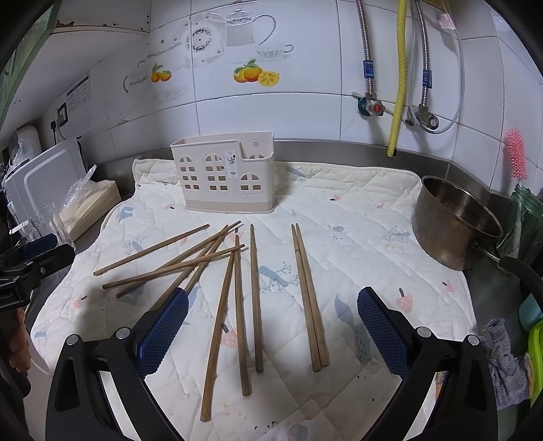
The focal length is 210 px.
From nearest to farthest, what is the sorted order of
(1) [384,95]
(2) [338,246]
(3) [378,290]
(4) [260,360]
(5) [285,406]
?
(5) [285,406]
(4) [260,360]
(3) [378,290]
(2) [338,246]
(1) [384,95]

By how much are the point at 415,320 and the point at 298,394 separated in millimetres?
159

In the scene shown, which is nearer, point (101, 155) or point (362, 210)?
point (362, 210)

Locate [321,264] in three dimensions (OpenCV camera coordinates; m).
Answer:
(0.069, 0.046, 0.278)

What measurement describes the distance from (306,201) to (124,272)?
368 mm

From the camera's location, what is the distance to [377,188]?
0.415m

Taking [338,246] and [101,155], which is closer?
[338,246]

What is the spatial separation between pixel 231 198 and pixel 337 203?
0.211 meters

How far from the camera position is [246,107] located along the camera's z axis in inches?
15.84

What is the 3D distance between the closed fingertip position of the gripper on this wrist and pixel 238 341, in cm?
10.5

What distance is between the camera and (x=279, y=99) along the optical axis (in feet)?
1.259

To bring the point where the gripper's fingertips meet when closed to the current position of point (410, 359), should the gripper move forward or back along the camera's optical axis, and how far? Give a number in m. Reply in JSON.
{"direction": "back", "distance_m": 0.077}

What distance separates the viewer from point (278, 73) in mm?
348

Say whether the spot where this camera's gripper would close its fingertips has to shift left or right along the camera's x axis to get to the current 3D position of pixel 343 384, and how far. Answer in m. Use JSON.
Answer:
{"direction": "right", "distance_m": 0.066}

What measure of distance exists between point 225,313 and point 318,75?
458 millimetres

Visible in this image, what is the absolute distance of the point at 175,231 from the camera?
1.173ft

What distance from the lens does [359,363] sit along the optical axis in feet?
0.528

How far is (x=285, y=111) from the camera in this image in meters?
0.399

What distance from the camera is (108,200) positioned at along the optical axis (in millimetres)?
468

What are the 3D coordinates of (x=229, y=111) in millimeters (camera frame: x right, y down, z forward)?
(-95, -271, 411)

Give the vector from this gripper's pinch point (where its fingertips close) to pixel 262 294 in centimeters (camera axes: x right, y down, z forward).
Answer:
(-1.1, 4.1, 11.4)

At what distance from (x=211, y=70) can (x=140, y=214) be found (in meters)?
0.366

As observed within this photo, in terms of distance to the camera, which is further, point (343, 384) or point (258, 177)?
point (258, 177)

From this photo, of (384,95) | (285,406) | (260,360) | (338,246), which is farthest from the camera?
(384,95)

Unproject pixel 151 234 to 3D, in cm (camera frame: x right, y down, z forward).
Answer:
(-22.8, 0.8, 35.2)

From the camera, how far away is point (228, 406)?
13.4 centimetres

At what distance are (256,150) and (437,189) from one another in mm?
377
